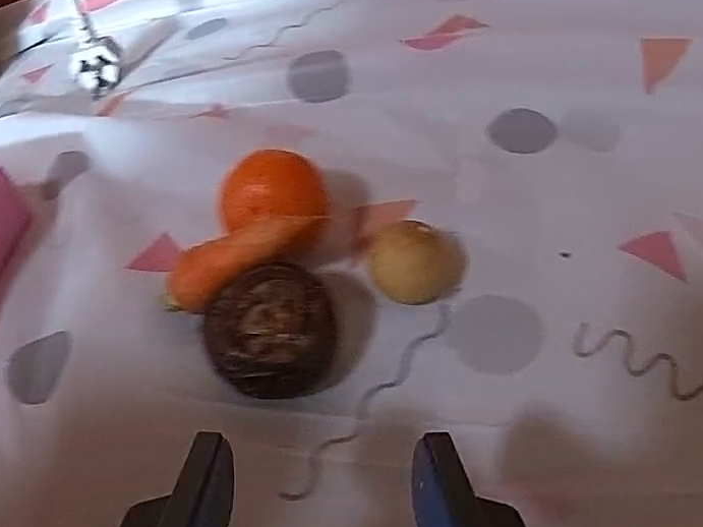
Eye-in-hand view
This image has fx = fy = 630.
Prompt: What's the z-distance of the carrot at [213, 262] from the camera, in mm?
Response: 201 millimeters

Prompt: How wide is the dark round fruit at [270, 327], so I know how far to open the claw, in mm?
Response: 39 millimeters

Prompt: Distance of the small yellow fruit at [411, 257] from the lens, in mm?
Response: 194 millimeters

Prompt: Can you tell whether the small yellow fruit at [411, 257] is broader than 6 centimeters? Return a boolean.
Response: false

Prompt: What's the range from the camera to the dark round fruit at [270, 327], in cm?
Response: 17.9 centimeters

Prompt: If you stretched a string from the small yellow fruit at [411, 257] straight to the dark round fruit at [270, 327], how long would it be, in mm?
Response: 50 millimeters

